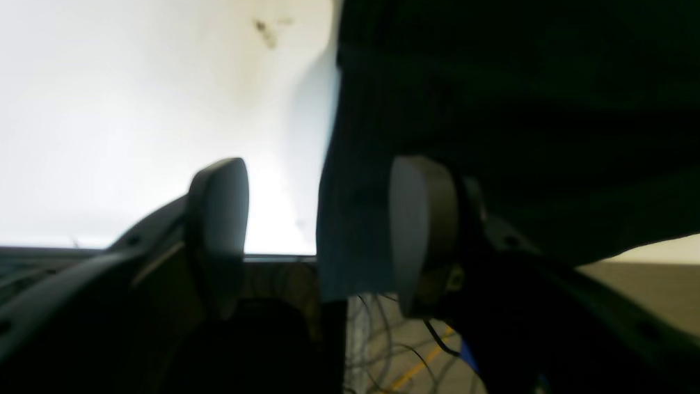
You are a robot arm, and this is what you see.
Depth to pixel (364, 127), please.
0.175 m
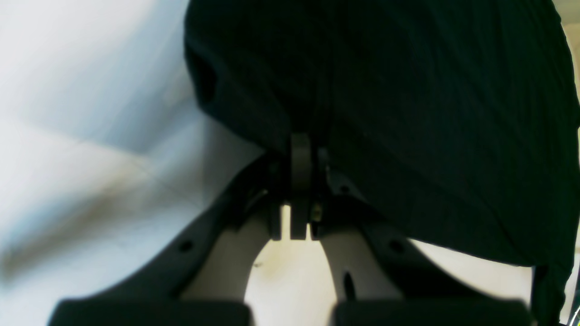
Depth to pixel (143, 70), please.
0.087 m
